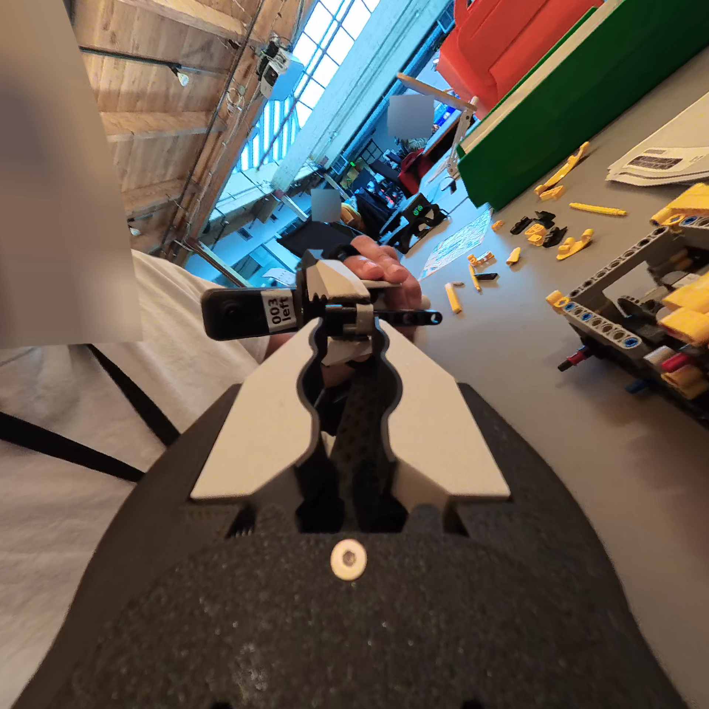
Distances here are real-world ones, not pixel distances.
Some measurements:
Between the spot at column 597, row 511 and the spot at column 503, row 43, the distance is 1074 mm.
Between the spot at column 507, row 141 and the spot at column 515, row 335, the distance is 332 mm.
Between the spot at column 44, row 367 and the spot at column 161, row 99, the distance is 5157 mm.
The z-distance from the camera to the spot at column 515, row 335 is 260 mm.
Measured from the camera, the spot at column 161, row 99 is 3705 mm away.
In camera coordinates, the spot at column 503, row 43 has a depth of 743 mm.
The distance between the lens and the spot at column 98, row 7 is 2500 mm.
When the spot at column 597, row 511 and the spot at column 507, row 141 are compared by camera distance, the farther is the spot at column 507, row 141.
